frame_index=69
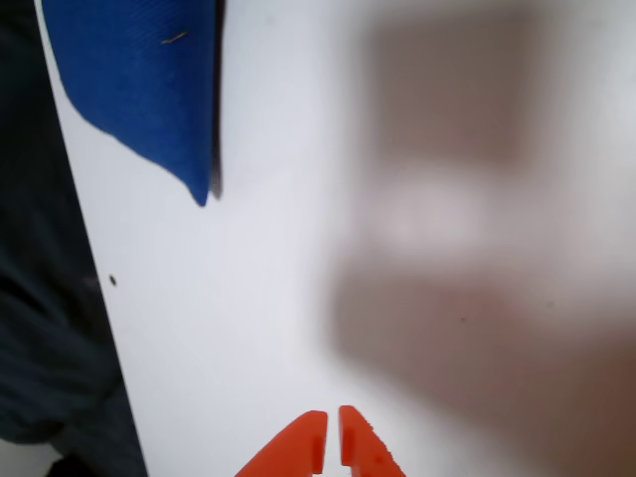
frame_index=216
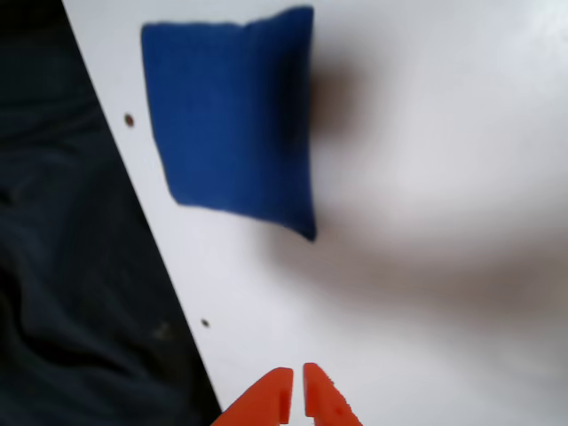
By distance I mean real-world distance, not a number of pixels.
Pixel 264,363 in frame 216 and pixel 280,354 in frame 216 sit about 2.4 centimetres from each other.
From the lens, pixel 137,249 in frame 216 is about 36.3 centimetres away.
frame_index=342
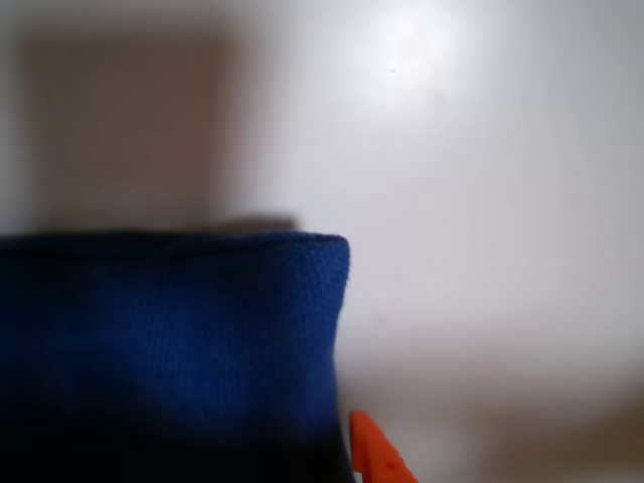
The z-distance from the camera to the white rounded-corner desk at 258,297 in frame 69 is 16.9 centimetres.
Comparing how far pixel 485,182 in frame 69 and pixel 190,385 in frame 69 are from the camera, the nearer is pixel 485,182 in frame 69.
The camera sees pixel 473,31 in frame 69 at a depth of 8.9 centimetres.
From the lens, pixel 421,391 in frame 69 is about 13.7 centimetres away.
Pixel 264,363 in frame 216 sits 27.3 centimetres from the camera.
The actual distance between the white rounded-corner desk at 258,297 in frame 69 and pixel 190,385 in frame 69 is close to 11.5 centimetres.
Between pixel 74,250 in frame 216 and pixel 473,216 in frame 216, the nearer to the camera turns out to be pixel 473,216 in frame 216.
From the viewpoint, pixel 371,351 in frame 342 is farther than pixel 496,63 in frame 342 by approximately 3.7 centimetres.
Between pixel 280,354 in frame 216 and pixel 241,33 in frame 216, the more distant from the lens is pixel 280,354 in frame 216.
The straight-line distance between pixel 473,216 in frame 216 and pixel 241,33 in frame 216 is 15.0 centimetres.
